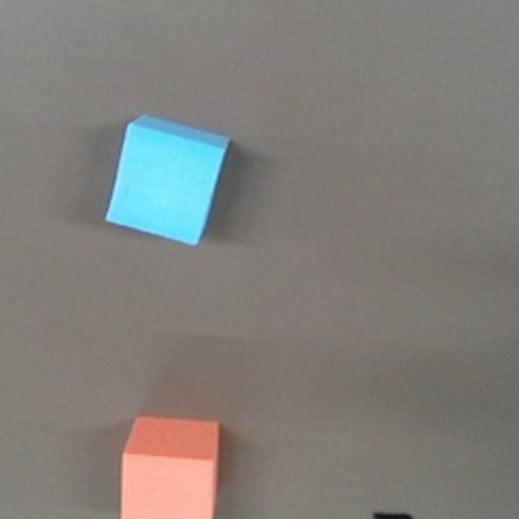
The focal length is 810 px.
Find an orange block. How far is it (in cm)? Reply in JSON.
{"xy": [169, 476], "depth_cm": 54.1}
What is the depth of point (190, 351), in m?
0.57
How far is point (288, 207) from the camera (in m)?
0.54
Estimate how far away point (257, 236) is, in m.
0.55
